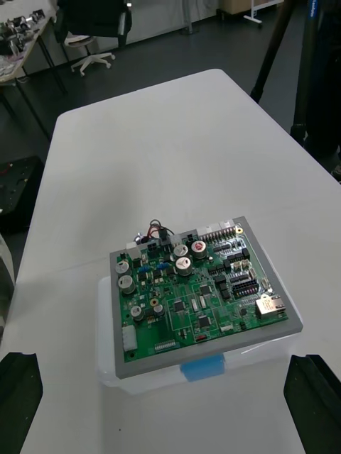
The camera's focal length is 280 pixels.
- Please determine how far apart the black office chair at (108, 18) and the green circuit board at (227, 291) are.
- Roughly 47.6 centimeters in a straight line.
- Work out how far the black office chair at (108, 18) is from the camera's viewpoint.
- 46.0 centimeters or so.
